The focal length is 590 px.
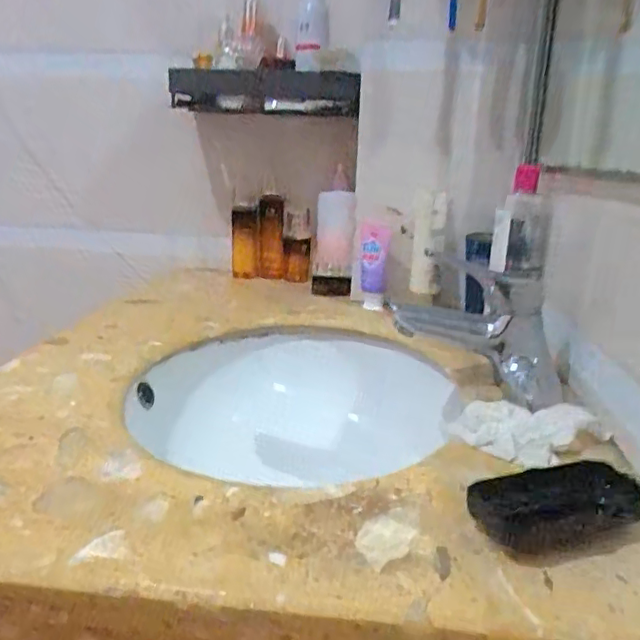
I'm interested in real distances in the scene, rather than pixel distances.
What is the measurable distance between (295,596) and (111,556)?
10.9 centimetres

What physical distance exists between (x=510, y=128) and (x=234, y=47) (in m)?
0.48

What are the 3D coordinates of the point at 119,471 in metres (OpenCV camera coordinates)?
(-0.145, 0.109, 0.424)

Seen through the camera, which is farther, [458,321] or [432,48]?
[432,48]

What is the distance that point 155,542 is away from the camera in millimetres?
346

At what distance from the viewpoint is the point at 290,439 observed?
2.538ft

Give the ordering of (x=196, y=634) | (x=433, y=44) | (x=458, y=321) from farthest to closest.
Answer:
(x=433, y=44), (x=458, y=321), (x=196, y=634)

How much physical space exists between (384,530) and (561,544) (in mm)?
105

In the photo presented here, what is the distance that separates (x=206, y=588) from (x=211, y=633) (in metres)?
0.03

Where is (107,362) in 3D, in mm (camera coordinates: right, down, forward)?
(-226, 45, 626)

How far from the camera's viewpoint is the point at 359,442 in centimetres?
74.9

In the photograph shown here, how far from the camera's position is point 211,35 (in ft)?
3.22

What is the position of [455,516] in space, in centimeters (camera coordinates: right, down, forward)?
(8.5, 12.4, 37.1)

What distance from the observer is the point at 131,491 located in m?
0.40

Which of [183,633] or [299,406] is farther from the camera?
[299,406]

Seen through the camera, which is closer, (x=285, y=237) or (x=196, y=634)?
(x=196, y=634)

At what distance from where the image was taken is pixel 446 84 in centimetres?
87.1

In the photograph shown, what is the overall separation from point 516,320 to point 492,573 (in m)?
0.28

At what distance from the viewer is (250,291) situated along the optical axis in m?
1.02

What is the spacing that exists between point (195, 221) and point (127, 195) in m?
0.14

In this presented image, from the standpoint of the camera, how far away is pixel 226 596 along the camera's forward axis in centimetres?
30.9

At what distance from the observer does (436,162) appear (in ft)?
3.83

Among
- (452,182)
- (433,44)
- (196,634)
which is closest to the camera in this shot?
(196,634)
